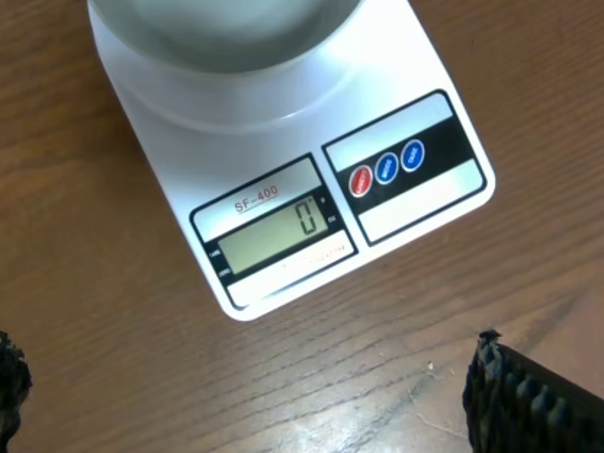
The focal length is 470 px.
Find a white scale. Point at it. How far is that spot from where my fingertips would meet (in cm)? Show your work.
Where the fingertips would meet: pixel (244, 370), depth ≈ 9.5 cm
White scale: pixel (318, 158), depth ≈ 23.2 cm
Ahead = object depth − fingertip depth = 23.2 − 9.5 = 13.7 cm
Right of the fingertips ≈ 3.5 cm
Down from the fingertips ≈ -5.6 cm
Straight-line distance = √(ahead² + right² + down²) = √(13.7² + 3.5² + (-5.6)²) = 15.2 cm
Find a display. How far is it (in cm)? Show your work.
Position in the image: (292, 224)
Edges: (226, 257), (320, 212)
Apparent size = √((320 − 226)² + (257 − 212)²) = 104 px
Physical size ≈ 5.1 cm
Distance from the camera = focal length × physical size / apparent size = 470 × 5.1 / 104 = 23.0 cm
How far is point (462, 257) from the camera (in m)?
0.245
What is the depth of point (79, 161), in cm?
25.6
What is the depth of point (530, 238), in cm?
24.5
